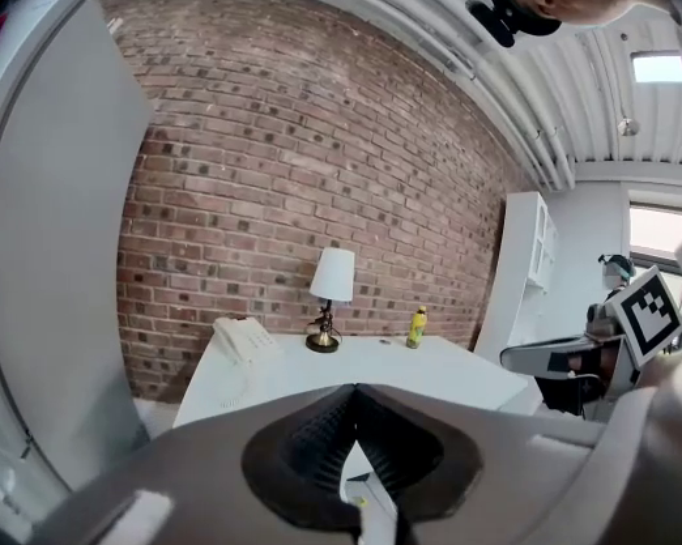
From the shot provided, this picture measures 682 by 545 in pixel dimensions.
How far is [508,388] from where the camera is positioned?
535 millimetres

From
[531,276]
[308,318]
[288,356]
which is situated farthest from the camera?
[531,276]

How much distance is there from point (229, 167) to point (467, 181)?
1.318 meters

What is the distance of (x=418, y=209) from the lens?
962 millimetres

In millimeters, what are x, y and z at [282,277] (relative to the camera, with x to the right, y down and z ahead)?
(-222, 18, 744)

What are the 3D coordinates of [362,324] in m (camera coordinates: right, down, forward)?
(0.101, 0.250, 0.915)

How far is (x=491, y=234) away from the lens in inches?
50.67

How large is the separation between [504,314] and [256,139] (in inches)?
69.65

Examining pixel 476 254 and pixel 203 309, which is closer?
pixel 203 309

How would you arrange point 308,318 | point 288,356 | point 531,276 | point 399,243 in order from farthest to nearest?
point 531,276, point 399,243, point 308,318, point 288,356

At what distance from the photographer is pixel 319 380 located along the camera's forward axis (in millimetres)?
498

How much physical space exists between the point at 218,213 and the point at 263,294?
33.1 centimetres

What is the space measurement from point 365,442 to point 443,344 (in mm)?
1089

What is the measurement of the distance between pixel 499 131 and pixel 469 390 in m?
2.065

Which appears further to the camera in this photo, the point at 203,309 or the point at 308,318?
the point at 308,318

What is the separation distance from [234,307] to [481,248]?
1555 millimetres

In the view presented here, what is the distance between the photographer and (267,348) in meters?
0.564

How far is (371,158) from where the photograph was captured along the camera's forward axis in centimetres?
82.3

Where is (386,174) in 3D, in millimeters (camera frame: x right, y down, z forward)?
(202, -458, 860)

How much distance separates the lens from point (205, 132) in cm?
56.1

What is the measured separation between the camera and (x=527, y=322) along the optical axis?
143.5cm

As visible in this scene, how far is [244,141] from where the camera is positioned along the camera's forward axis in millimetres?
622

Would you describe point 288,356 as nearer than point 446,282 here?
Yes
